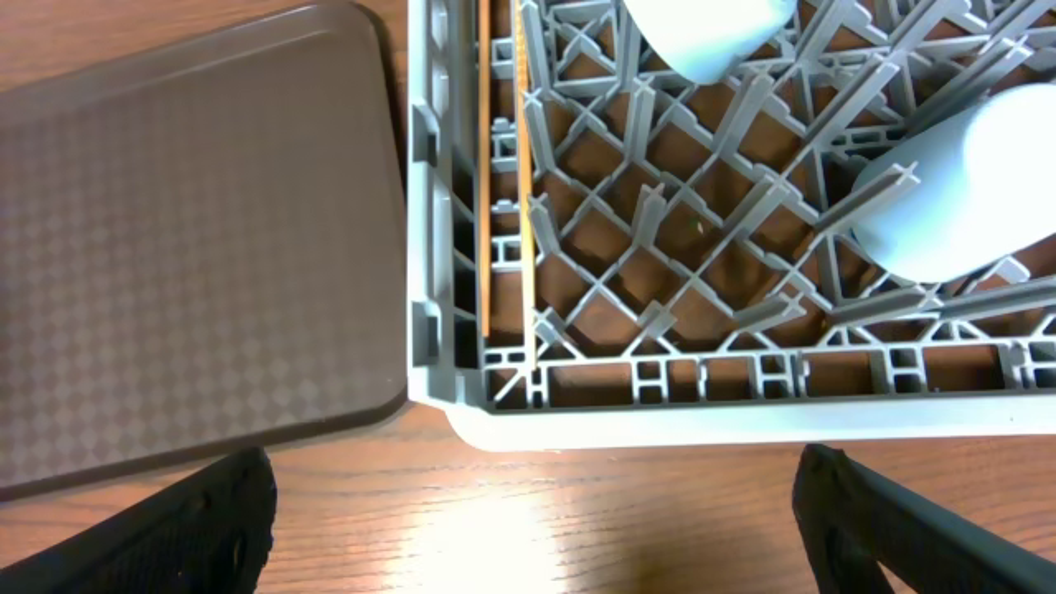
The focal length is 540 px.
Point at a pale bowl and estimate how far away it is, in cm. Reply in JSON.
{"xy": [974, 198], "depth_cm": 22.4}
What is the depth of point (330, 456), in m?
0.331
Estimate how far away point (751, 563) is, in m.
0.289
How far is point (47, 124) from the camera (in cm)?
40.3
